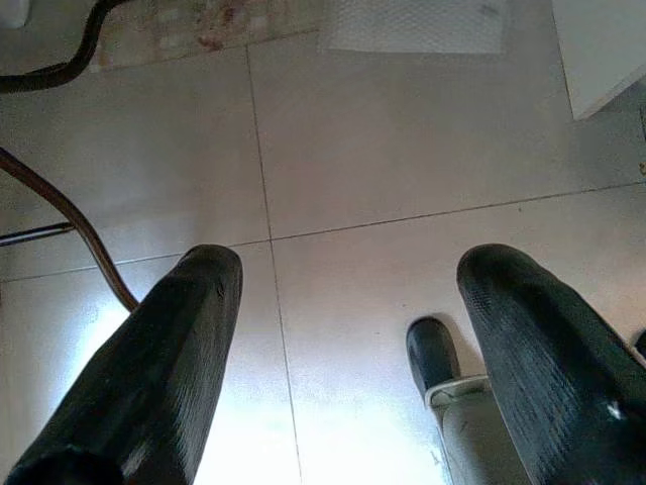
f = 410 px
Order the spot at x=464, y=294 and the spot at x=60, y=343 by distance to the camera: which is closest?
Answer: The spot at x=464, y=294
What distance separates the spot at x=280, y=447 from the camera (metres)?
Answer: 0.646m
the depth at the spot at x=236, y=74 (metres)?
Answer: 0.689m
